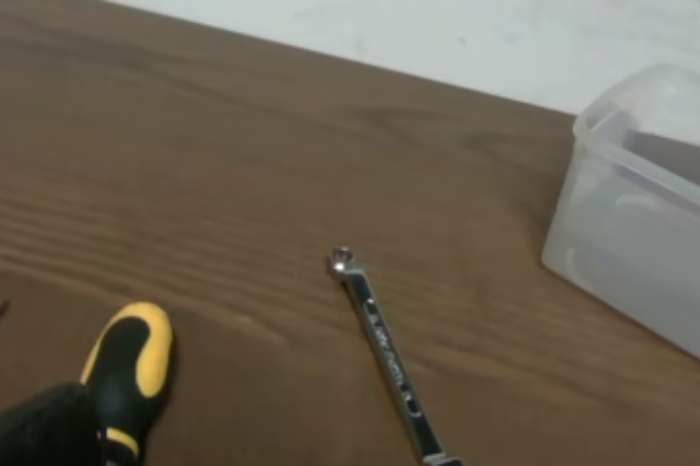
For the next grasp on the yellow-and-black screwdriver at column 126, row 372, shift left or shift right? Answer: Left.
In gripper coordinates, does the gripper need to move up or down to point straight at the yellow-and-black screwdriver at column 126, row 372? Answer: Down.
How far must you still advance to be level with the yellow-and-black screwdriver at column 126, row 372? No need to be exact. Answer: 12 cm.
